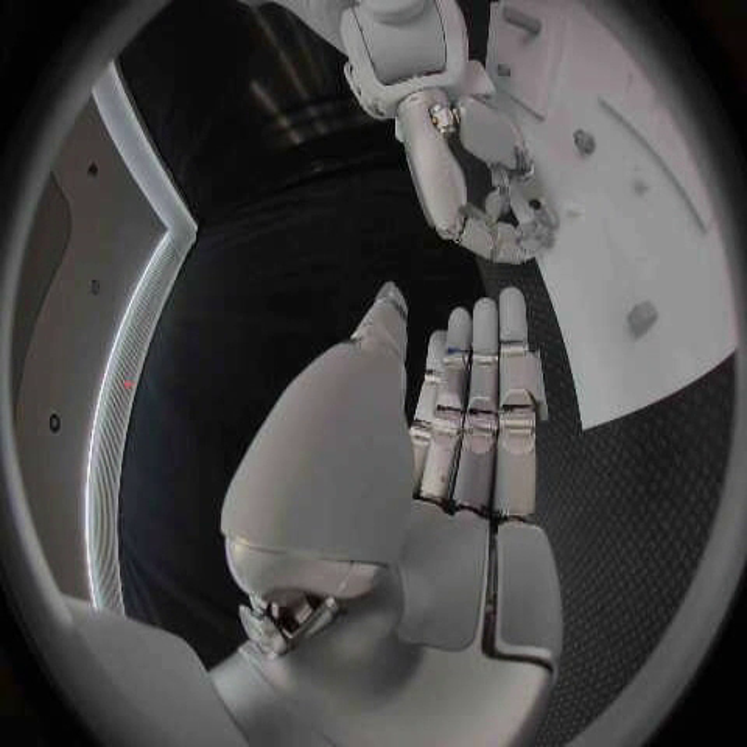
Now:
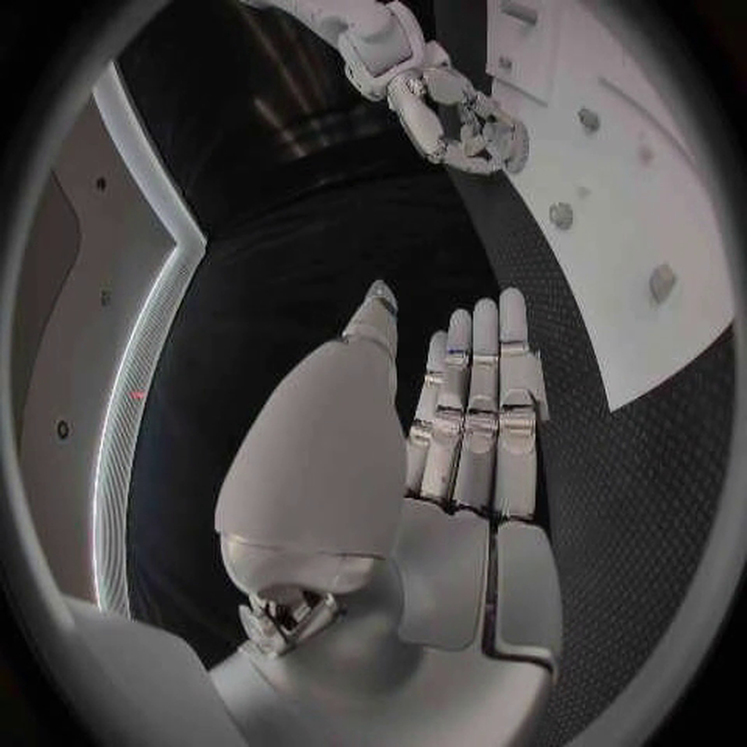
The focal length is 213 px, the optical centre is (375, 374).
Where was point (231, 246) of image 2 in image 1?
[222, 233]
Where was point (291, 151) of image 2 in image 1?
[287, 137]
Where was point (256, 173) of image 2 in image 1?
[249, 159]
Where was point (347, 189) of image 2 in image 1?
[341, 178]
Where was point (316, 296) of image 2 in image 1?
[309, 287]
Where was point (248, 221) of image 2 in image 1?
[240, 208]
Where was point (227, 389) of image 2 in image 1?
[219, 379]
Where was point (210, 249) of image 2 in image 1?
[201, 235]
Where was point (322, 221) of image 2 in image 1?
[316, 211]
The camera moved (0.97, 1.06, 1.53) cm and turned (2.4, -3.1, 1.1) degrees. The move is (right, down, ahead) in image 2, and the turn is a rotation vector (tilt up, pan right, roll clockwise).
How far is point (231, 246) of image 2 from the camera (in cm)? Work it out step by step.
Match in image 1: (222, 233)
Lens distortion: too large to triangulate
Estimated depth ≈ 124.8 cm
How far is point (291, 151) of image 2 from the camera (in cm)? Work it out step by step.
Match in image 1: (287, 137)
Lens distortion: too large to triangulate
Estimated depth ≈ 104.4 cm
